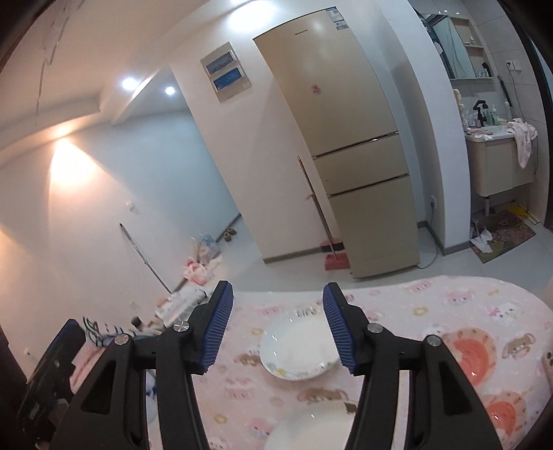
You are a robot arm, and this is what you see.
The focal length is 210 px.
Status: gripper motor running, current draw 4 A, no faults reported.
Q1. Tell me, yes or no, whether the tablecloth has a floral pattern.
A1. Yes, the tablecloth has a floral pattern.

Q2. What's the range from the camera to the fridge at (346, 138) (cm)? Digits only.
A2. 100.6

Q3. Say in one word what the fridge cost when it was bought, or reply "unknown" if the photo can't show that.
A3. Unknown

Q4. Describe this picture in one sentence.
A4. Black gripper fingers reach over a table with a floral tablecloth and several plates, with household furnishings and a sink in the background.

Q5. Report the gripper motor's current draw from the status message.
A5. The gripper motor's current draw is 4 A.

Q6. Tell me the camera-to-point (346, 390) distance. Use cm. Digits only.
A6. 28.5

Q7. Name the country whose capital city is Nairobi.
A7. Nairobi is the capital of Kenya.

